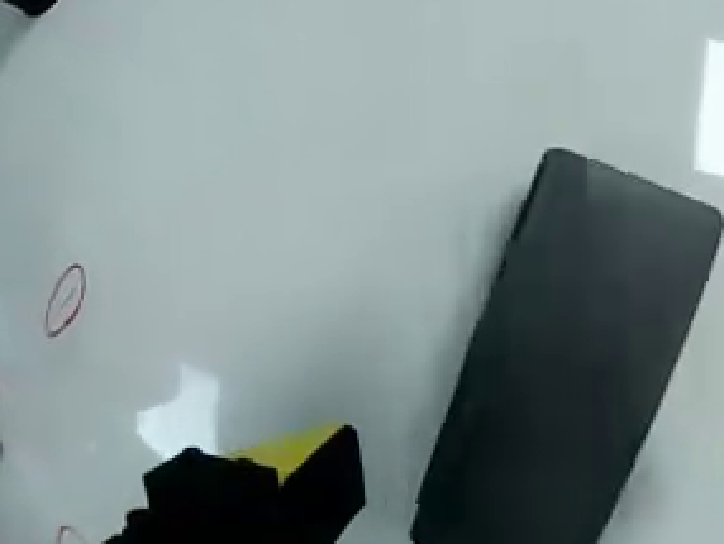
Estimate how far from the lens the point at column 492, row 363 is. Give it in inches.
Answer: Around 4.9 inches.
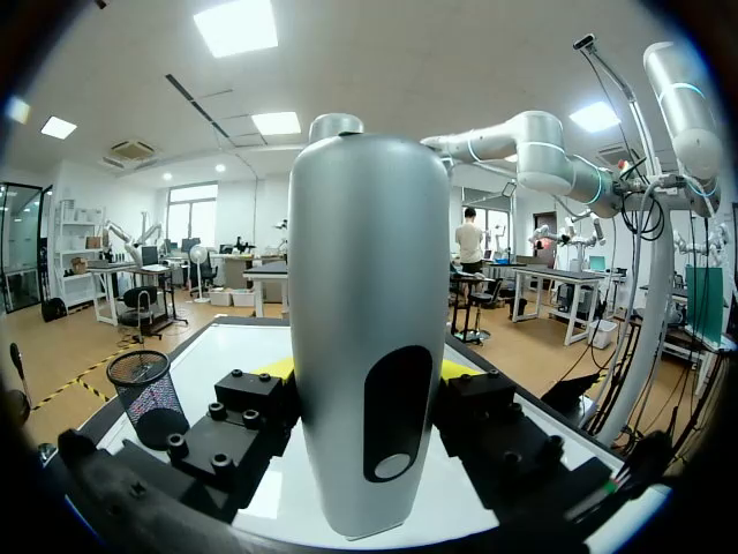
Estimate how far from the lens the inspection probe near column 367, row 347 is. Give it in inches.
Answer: Around 2.7 inches.
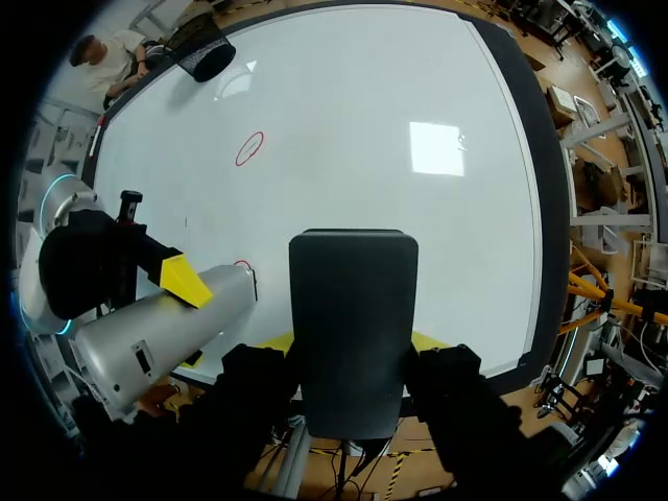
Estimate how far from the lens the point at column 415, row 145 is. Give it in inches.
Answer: Around 8.0 inches.
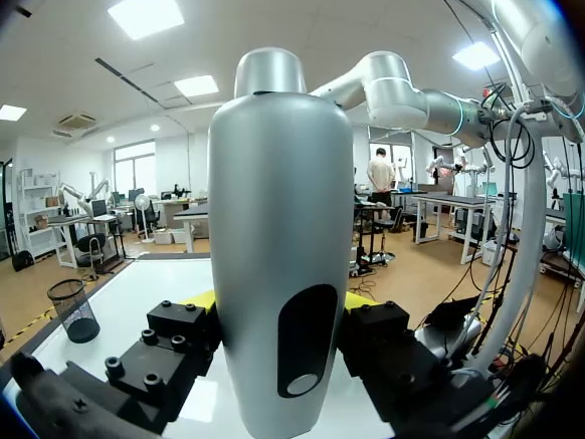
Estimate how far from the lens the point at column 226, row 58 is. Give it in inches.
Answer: Around 79.6 inches.
